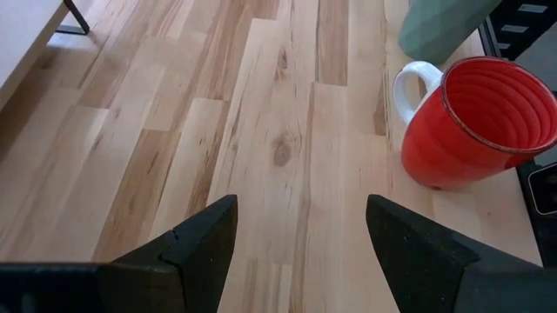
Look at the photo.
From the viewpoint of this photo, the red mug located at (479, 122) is 26.0 centimeters away.
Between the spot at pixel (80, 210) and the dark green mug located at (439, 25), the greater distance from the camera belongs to the dark green mug located at (439, 25).
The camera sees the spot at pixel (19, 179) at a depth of 27.3 centimeters.
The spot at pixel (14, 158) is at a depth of 28.2 centimeters.
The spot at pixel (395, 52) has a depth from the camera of 36.9 centimeters.
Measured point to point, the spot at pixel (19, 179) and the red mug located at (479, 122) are 44.4 centimeters apart.
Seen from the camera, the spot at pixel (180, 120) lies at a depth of 31.0 centimeters.
